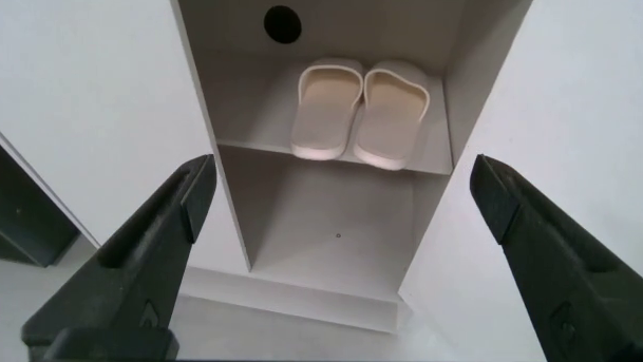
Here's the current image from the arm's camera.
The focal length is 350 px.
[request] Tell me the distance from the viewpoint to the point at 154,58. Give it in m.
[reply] 0.316
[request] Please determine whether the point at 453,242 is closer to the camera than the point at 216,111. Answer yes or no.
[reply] yes
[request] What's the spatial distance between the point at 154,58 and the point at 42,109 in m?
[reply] 0.172
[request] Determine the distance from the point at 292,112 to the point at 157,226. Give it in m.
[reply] 0.441
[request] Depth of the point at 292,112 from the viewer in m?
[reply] 0.514
